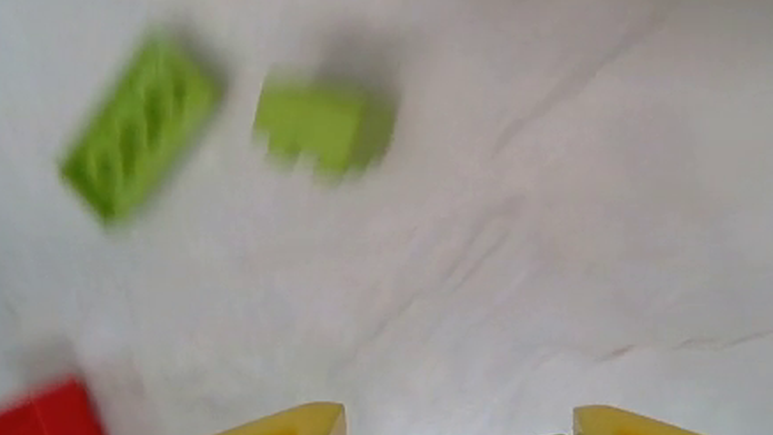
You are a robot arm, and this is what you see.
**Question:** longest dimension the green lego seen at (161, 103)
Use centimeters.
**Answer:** roughly 6.5 centimetres

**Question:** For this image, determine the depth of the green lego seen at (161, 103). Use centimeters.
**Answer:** roughly 23.6 centimetres

